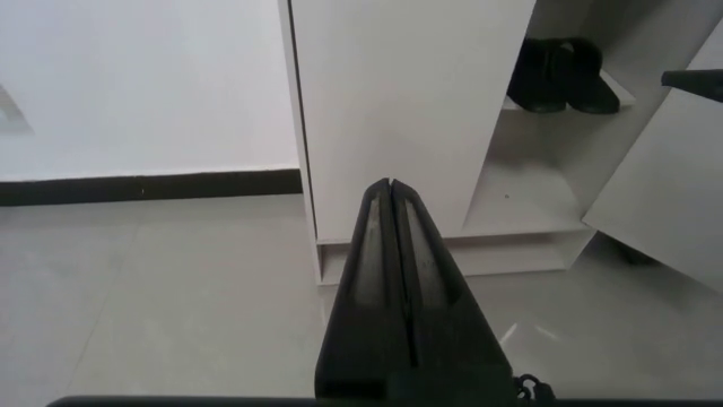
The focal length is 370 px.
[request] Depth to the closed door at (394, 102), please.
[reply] 472 mm
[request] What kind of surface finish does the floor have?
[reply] Smooth and slightly reflective
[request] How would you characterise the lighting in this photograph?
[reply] Somewhat dim and muted
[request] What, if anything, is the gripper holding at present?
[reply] Nothing
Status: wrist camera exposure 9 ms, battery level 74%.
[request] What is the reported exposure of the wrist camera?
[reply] 9 ms
